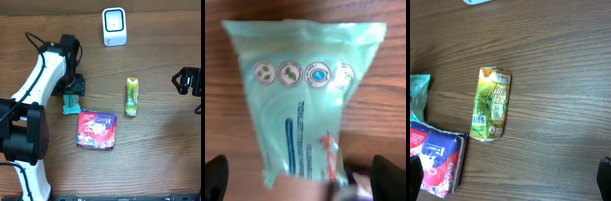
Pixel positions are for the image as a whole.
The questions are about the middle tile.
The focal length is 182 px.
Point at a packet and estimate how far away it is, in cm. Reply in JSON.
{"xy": [301, 95], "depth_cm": 10.9}
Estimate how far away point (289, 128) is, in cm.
11.7
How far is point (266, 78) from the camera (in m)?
0.110
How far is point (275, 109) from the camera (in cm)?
11.5
